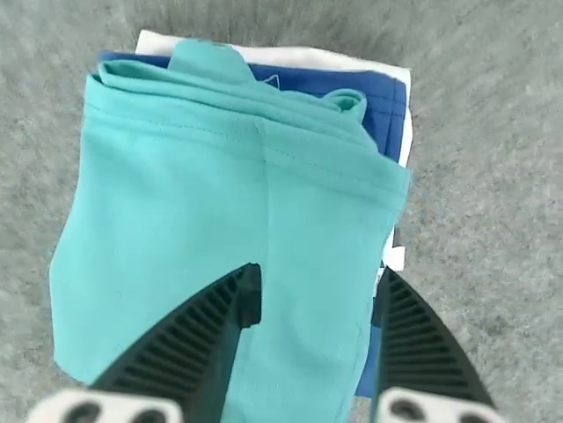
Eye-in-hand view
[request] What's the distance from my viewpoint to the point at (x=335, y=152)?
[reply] 16.0cm
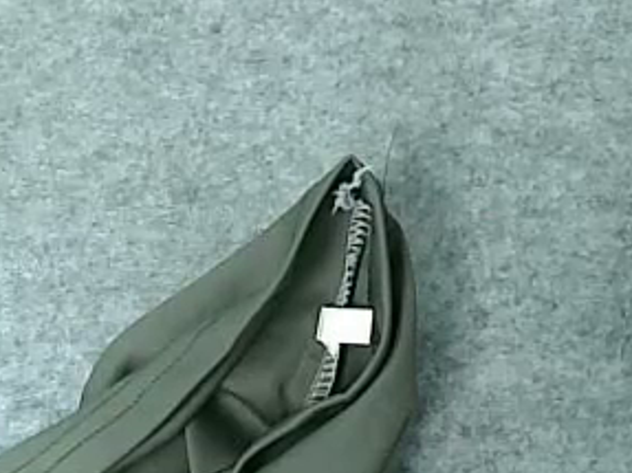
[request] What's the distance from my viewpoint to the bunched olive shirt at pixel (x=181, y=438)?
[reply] 30.6cm
